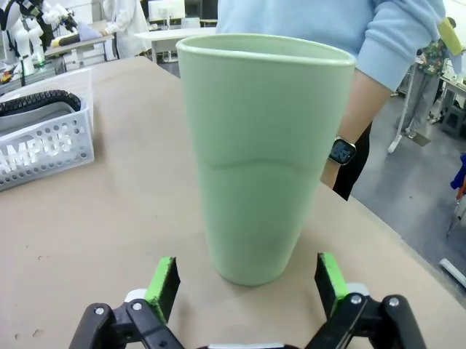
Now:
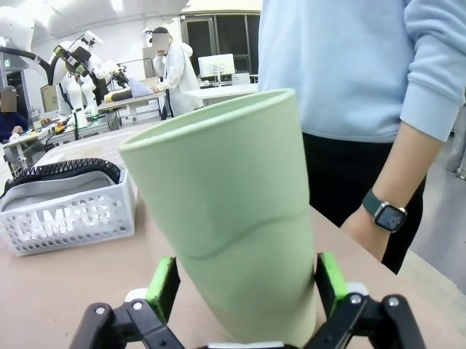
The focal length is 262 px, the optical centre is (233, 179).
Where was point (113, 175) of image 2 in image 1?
[75, 105]
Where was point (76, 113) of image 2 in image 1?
[23, 60]
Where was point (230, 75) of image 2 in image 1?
[180, 20]
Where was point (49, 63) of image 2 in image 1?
[4, 8]
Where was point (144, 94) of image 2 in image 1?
[92, 37]
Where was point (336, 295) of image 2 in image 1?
on the gripper
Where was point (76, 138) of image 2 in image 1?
[23, 86]
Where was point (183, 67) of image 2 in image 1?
[134, 10]
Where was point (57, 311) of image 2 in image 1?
[27, 238]
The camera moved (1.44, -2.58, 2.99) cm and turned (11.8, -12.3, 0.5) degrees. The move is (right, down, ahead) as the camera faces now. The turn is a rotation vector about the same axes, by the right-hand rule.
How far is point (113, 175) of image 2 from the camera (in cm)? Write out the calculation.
Match in image 1: (75, 105)
Lens distortion: too large to triangulate
Depth by eye ≈ 32.0 cm
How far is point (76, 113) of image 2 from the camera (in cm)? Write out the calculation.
Match in image 1: (23, 60)
Lens distortion: too large to triangulate
Depth by eye ≈ 184.4 cm
